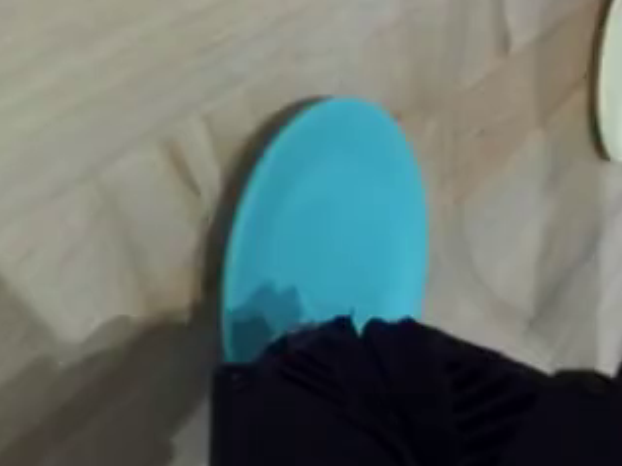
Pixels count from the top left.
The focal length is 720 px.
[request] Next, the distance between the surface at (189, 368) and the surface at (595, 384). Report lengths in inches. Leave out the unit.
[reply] 3.9
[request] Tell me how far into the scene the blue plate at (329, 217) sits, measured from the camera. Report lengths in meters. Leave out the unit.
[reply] 0.239
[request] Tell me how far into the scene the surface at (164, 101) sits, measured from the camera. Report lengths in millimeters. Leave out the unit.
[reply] 180
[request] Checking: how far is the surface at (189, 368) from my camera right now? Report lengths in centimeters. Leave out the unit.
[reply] 19.7
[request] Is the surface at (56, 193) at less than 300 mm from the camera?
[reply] yes
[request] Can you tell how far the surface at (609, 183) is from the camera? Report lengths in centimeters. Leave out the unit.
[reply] 50.0
